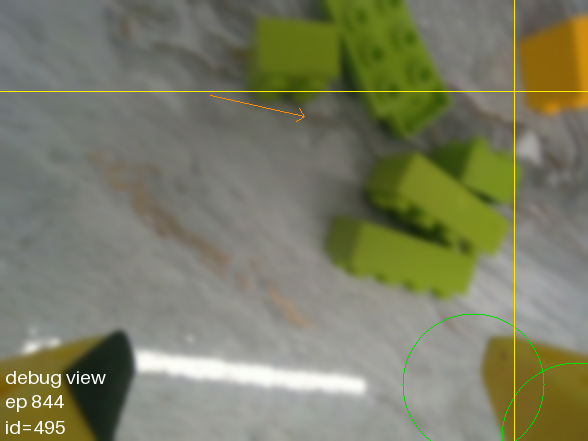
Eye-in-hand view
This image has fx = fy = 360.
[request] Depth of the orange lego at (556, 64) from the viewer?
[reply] 7.3 inches
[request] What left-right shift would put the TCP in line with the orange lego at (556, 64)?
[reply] 5.1 inches to the right
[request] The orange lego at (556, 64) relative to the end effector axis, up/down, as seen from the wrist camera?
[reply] 2.6 inches up
